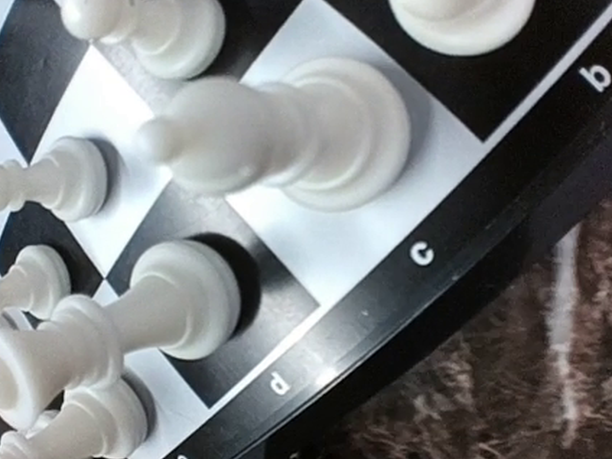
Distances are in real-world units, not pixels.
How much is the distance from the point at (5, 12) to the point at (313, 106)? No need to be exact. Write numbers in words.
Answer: four inches
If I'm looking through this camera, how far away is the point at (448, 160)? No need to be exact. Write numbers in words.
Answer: three inches
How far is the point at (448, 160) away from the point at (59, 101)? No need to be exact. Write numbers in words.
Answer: three inches
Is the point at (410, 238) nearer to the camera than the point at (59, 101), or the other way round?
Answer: the point at (410, 238)
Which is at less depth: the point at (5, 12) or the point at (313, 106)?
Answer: the point at (313, 106)
